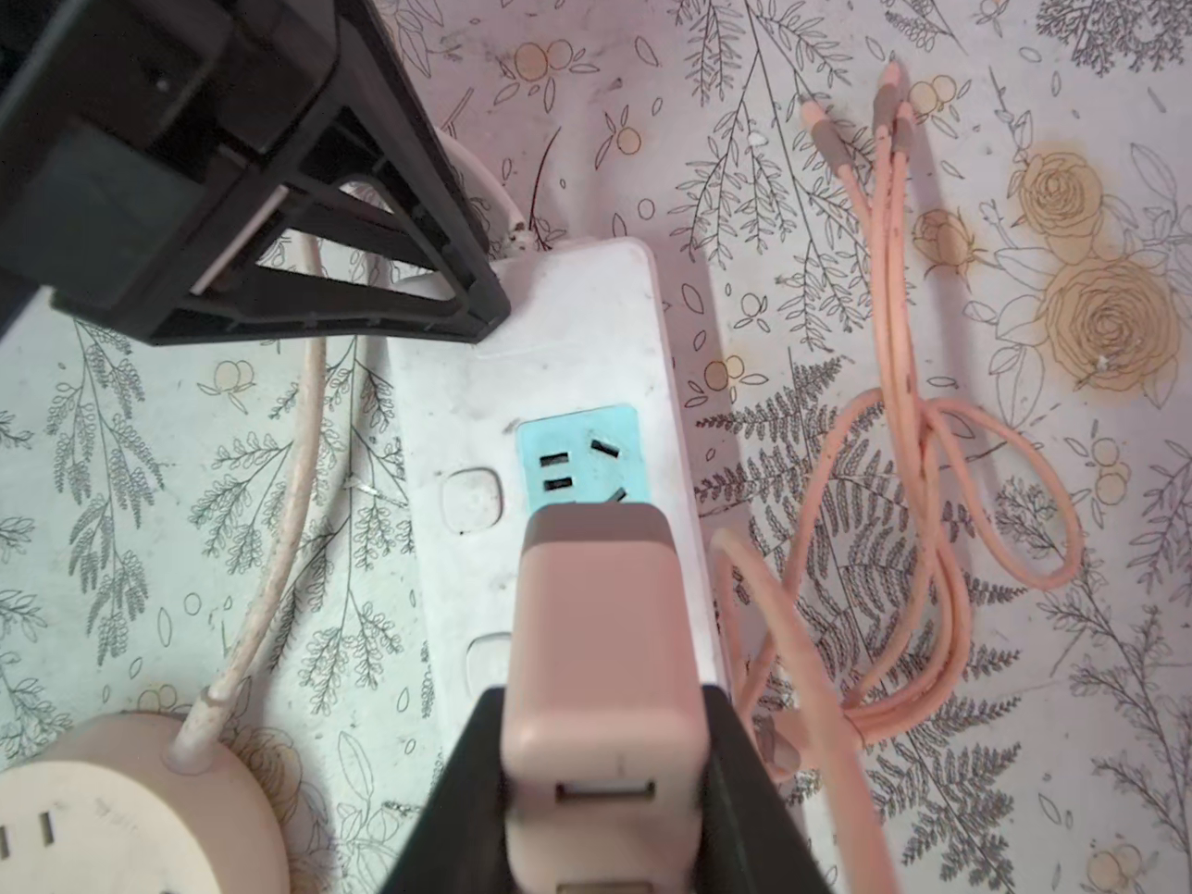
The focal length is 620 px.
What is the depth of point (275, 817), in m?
0.193
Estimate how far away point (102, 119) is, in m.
0.077
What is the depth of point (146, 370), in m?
0.208
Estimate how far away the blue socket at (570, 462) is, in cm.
17.1
